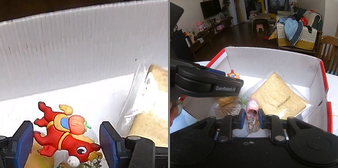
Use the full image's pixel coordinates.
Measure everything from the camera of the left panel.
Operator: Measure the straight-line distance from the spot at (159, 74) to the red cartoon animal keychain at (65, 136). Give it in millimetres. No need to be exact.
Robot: 99
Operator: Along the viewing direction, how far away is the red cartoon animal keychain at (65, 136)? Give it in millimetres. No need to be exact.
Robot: 149
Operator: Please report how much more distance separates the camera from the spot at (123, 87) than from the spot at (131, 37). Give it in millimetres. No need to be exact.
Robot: 41
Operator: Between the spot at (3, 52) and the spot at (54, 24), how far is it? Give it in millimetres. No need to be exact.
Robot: 56
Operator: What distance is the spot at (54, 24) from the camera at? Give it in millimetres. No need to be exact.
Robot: 209
